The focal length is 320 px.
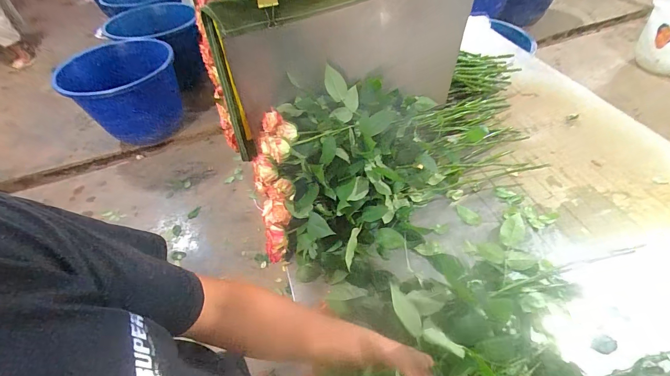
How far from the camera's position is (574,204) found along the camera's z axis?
68.7cm

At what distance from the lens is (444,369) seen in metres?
0.433

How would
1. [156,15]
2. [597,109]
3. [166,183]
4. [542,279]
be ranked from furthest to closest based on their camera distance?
[156,15]
[166,183]
[597,109]
[542,279]

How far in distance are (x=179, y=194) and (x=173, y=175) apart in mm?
148

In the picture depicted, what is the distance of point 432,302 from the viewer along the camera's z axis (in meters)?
0.503

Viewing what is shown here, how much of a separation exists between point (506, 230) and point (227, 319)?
1.773ft

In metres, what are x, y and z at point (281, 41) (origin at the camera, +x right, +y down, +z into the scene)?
(-0.094, -0.257, 0.561)

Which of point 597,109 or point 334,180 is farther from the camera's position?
point 597,109

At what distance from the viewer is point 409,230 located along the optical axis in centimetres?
65.3

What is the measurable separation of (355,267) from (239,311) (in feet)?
0.886

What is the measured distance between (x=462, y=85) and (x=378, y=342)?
2.633 feet

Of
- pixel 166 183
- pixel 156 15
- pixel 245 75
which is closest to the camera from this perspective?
pixel 245 75

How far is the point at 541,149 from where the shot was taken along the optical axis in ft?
2.623

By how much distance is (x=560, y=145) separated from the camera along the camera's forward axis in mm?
815

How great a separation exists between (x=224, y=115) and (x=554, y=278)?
2.393ft

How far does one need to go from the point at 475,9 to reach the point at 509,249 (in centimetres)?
205.0

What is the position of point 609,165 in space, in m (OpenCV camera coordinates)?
(0.652, -0.054, 0.761)

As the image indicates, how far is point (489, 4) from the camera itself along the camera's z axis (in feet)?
7.044

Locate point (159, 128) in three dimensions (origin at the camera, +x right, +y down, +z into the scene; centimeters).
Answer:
(-111.7, -38.1, 203.4)

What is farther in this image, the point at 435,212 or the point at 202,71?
the point at 202,71

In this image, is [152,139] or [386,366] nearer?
[386,366]

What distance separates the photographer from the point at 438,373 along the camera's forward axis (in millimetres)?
433

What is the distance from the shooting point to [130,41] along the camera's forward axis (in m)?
1.907
